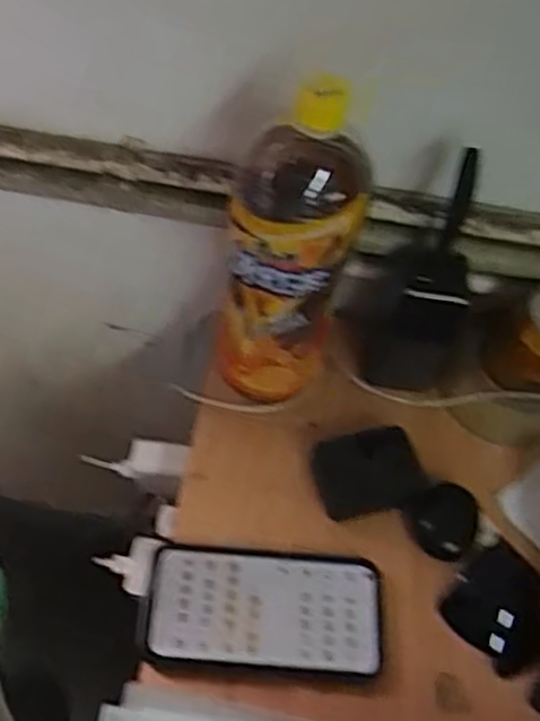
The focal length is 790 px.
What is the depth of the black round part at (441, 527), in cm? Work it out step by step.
Opposite edges: (442, 481), (442, 562)
Real span across the view ≈ 6.0 cm
Span in pixels = 562 - 481 = 81 px
Distance from the camera = focal length * real span / span in pixels = 790 * 6.0 / 81 = 58.5 cm
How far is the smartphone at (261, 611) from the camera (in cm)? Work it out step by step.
Opposite edges: (142, 604), (382, 623)
Real span across the view ≈ 16.5 cm
Span in pixels = sqrt((382 - 142)^2 + (623 - 604)^2) = 241 px
Distance from the camera = focal length * real span / span in pixels = 790 * 16.5 / 241 = 54.1 cm
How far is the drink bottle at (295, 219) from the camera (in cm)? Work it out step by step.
Opposite edges: (343, 79), (242, 397)
Real span across the view ≈ 23.0 cm
Span in pixels = sqrt((343 - 242)^2 + (397 - 79)^2) = 334 px
Distance from the camera = focal length * real span / span in pixels = 790 * 23.0 / 334 = 54.4 cm
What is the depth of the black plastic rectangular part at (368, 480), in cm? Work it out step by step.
Opposite edges: (314, 485), (420, 461)
Real span across the view ≈ 8.3 cm
Span in pixels = sqrt((420 - 314)^2 + (485 - 461)^2) = 109 px
Distance from the camera = focal length * real span / span in pixels = 790 * 8.3 / 109 = 60.2 cm
